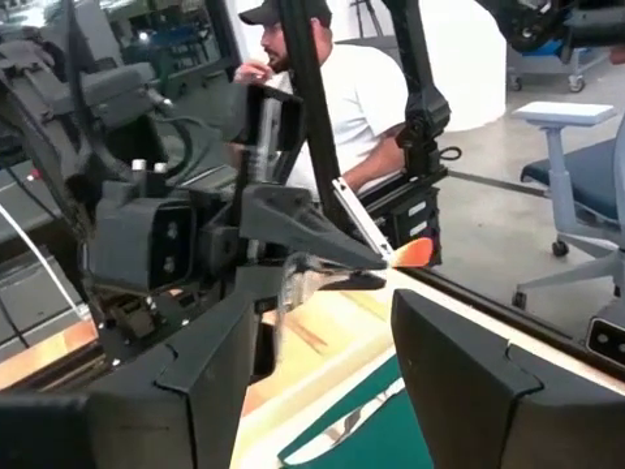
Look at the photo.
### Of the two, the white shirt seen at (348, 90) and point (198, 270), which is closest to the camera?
The closer one is point (198, 270).

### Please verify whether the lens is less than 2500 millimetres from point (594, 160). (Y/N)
Y

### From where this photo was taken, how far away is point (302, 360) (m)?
Its depth is about 0.53 metres.

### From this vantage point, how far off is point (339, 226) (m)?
Its depth is about 0.73 metres.

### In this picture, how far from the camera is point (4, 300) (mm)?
That's 2452 millimetres.

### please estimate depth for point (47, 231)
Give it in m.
Depth: 0.77 metres.

